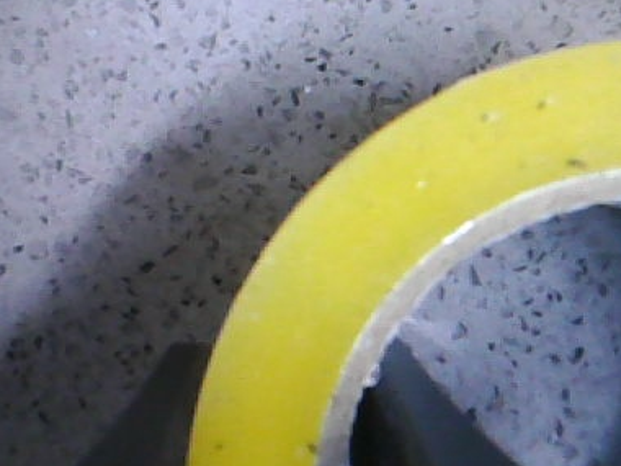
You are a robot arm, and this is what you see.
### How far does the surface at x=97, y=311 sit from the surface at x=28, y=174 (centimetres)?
~3.0 cm

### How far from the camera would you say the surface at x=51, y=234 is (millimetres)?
~153 mm

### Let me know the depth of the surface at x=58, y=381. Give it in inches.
~6.1 in

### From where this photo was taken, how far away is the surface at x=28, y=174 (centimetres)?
~15.4 cm

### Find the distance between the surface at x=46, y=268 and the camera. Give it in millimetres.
~153 mm

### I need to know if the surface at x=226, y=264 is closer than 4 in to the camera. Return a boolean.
False

